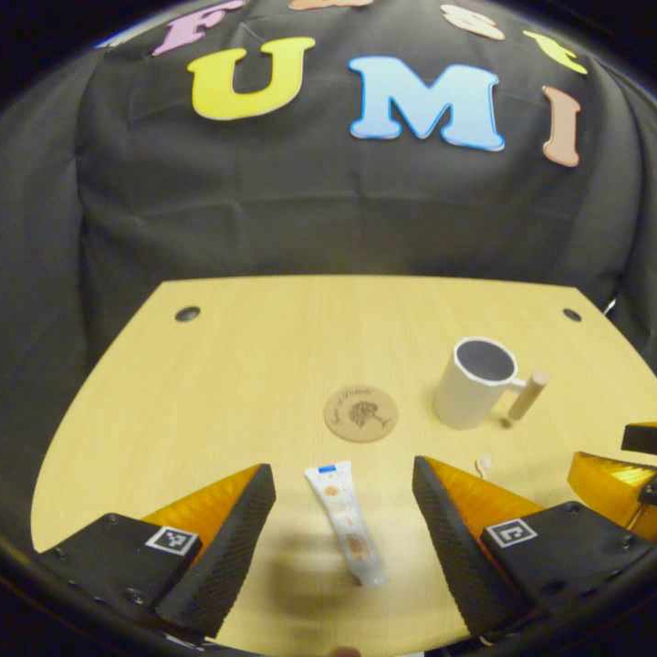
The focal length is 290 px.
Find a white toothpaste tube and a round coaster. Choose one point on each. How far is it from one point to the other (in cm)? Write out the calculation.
White toothpaste tube: at (331, 477), depth ≈ 29.7 cm
Round coaster: at (359, 407), depth ≈ 39.5 cm
Difference in the image plane ≈ 8.1 cm
Depth difference = 39.5 − 29.7 = 9.8 cm
Distance = √(difference in the image plane² + depth difference²) = √(8.1² + 9.8²) = 12.7 cm
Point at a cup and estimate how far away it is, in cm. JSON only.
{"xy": [485, 352], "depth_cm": 35.9}
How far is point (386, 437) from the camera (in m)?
0.355
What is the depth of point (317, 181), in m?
0.738
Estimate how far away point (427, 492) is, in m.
0.114
